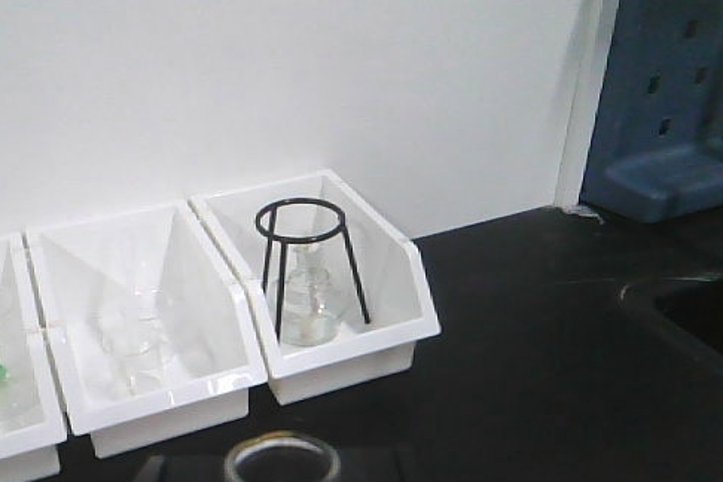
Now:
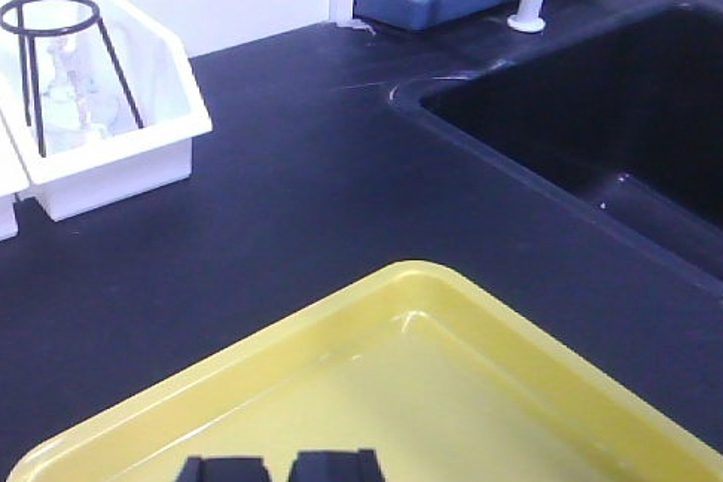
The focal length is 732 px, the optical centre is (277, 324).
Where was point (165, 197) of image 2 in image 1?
[386, 390]
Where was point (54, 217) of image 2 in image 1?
[281, 402]
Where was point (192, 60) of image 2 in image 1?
[418, 245]
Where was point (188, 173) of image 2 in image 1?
[408, 366]
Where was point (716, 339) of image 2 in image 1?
out of view
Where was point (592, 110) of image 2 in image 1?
out of view
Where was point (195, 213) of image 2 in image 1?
[414, 411]
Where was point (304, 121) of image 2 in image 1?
[527, 317]
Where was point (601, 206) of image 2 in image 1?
out of view
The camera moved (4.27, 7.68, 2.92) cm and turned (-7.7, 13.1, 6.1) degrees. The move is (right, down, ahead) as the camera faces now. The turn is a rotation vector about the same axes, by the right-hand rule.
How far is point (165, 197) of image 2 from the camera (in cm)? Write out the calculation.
In image 1: (386, 390)
Lens distortion: small
With the camera's turn undone = (386, 390) rotated by (7.7, -13.1, -6.1) degrees = (219, 288)
Shift in y = 288 - 197 = 91 px
Pixels from centre = 288 - 324 = -36 px
Depth = (focal length · move down - pixels from centre · move ahead) / shift = (732 · 7.68 - (-36) · 2.92) / 91 = (5621.76 - (-105.12)) / 91 = 5726.88 / 91 = 62.9 cm
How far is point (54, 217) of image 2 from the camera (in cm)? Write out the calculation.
In image 1: (281, 402)
Lens distortion: small
With the camera's turn undone = (281, 402) rotated by (7.7, -13.1, -6.1) degrees = (115, 312)
Shift in y = 312 - 217 = 95 px
Pixels from centre = 312 - 324 = -12 px
Depth = (focal length · move down - pixels from centre · move ahead) / shift = (732 · 7.68 - (-12) · 2.92) / 95 = (5621.76 - (-35.04)) / 95 = 5656.8 / 95 = 59.5 cm
